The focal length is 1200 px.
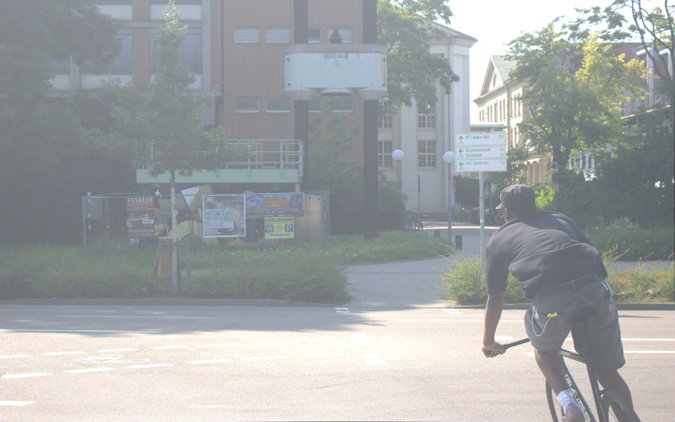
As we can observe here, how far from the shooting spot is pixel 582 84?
59.4 meters

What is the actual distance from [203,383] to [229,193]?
899 inches

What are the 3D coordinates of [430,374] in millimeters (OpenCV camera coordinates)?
(975, 1707, 12343)

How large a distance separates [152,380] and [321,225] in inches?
944

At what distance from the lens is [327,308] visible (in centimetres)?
2257

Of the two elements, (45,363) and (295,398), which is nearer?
(295,398)

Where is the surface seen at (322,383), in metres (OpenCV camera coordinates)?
(-0.12, 1.66, 11.37)

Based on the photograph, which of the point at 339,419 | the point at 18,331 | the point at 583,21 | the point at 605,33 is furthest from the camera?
the point at 605,33

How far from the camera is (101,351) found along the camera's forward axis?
48.4 ft

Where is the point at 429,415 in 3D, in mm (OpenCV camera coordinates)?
(736, 1622, 9406)

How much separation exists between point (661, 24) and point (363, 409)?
49.7 metres

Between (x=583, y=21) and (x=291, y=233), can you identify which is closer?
(x=291, y=233)

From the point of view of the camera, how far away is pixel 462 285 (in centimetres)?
2384

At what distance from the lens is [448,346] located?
1543 cm

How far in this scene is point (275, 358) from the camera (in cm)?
1385

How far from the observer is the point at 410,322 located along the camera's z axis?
64.0ft

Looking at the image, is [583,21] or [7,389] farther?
[583,21]

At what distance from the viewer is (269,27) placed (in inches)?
2475

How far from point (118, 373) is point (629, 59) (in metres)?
47.1

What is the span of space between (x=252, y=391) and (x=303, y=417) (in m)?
1.73

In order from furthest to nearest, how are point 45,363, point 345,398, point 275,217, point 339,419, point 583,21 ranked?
point 583,21
point 275,217
point 45,363
point 345,398
point 339,419

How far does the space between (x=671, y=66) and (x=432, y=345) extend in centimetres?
4261

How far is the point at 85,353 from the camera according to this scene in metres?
14.6
